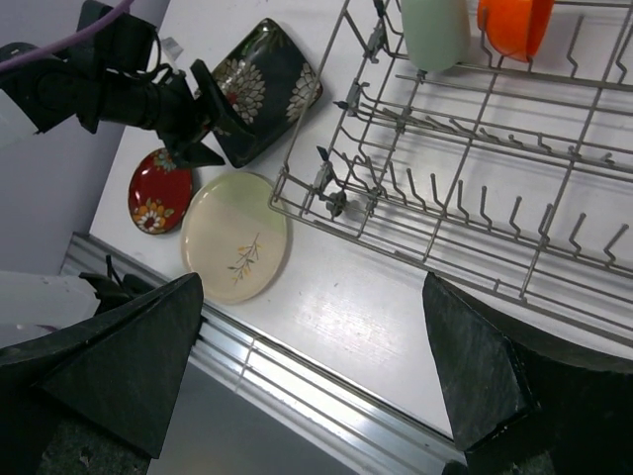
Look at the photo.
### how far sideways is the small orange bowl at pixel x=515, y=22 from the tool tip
right by 0.190 meters

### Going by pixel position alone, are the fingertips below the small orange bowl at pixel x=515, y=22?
yes

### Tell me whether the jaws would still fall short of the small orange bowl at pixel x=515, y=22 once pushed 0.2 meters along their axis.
yes

